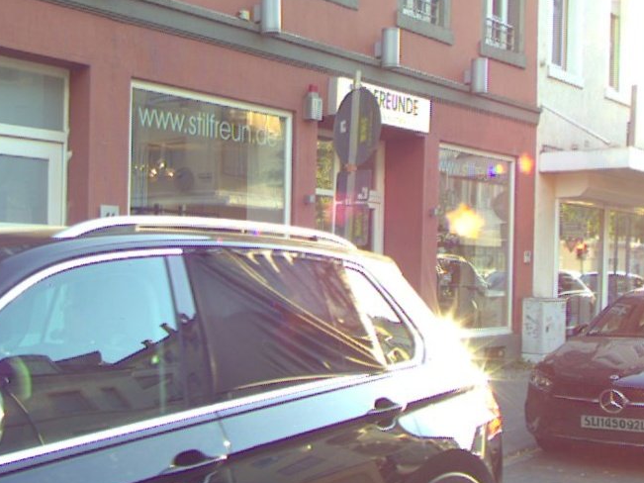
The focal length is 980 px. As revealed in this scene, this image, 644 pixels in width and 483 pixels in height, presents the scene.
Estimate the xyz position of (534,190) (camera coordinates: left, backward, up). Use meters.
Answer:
(-3.02, -15.85, 0.73)

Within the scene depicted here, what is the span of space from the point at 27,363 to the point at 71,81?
16.7 feet

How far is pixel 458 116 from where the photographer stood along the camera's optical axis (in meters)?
13.8

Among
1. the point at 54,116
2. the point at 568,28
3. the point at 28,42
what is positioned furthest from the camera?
the point at 568,28

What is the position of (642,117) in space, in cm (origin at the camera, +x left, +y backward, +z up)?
(-447, -1583, 172)

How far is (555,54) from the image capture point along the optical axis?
17.1m

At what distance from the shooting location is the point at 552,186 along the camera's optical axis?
1640 centimetres

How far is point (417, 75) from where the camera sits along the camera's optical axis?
42.0 feet

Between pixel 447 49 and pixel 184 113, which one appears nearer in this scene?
pixel 184 113

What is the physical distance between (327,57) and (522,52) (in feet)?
16.5

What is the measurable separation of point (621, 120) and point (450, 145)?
541 centimetres

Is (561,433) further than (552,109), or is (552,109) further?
(552,109)

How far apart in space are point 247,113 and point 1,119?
3.89 m

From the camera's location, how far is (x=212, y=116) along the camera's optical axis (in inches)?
446

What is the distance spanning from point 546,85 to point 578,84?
1.10 meters

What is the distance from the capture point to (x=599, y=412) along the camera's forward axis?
27.9 feet

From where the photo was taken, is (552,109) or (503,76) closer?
(503,76)

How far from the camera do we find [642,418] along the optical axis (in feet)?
27.4

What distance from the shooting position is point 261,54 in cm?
1021

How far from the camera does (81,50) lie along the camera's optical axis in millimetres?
8099

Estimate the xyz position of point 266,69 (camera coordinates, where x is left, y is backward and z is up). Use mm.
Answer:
(592, -10305, 1701)

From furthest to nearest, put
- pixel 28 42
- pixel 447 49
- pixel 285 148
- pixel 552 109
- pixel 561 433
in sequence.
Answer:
pixel 552 109, pixel 447 49, pixel 285 148, pixel 561 433, pixel 28 42

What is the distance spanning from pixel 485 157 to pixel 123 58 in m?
9.12
